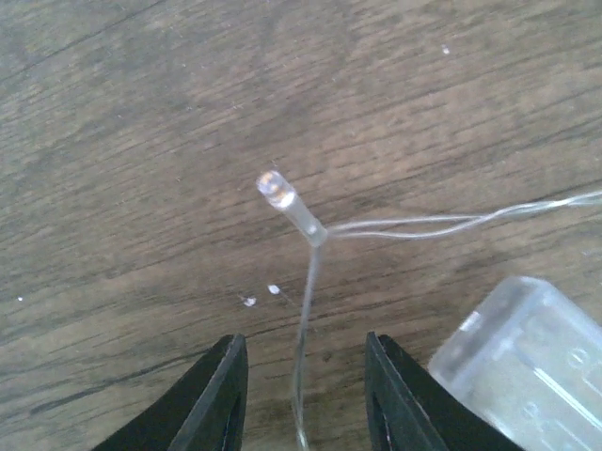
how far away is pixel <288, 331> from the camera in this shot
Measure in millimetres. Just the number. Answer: 103
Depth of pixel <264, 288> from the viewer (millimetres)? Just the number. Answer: 105
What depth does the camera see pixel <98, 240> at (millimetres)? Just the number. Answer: 117
